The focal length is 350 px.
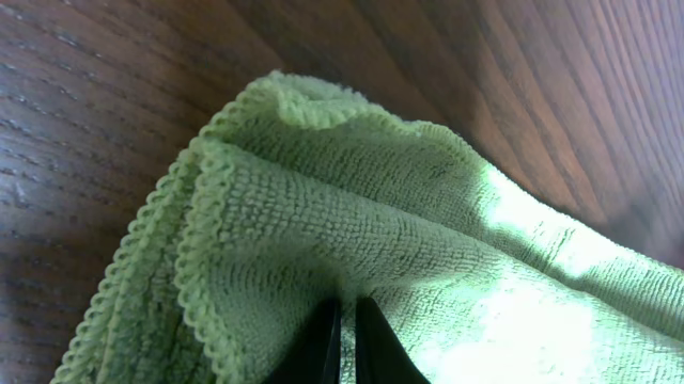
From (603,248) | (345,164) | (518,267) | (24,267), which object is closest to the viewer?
(24,267)

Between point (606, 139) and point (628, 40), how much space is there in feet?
0.141

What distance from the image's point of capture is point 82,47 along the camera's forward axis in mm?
56

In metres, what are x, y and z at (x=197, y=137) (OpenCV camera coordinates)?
(-0.029, -0.011, 0.067)

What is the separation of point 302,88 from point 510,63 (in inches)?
2.93

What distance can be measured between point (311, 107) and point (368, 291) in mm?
51

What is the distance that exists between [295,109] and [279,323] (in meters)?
0.045

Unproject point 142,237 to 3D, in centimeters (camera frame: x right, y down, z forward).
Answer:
(-3.7, 0.8, 6.4)

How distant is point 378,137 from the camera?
0.279 ft

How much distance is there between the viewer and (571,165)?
0.152m

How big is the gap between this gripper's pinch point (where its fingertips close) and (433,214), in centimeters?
4.1

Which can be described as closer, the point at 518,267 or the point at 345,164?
the point at 345,164

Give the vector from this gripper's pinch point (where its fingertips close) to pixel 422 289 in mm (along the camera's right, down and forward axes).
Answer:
(24, -5, 8)

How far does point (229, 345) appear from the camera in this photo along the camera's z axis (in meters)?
0.064

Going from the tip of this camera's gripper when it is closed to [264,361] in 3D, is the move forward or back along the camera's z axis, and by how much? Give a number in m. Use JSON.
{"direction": "back", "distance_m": 0.028}

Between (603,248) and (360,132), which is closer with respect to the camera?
(360,132)

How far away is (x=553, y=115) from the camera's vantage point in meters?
0.133

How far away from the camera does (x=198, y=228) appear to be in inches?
2.46

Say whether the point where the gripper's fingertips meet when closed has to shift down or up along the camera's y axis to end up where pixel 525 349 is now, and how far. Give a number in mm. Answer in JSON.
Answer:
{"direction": "down", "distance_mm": 31}

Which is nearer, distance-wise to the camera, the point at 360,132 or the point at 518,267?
the point at 360,132

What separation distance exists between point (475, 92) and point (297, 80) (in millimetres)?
60

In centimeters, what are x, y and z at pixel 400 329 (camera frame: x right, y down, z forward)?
(1.7, 4.1, 10.4)

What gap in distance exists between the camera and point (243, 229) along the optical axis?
6.6cm

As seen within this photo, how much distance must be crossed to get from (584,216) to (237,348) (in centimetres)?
17.8

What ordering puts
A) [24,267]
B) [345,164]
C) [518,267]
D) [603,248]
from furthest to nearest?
[603,248] > [518,267] > [345,164] > [24,267]

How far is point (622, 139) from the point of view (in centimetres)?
17.1

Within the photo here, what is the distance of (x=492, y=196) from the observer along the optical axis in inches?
4.69
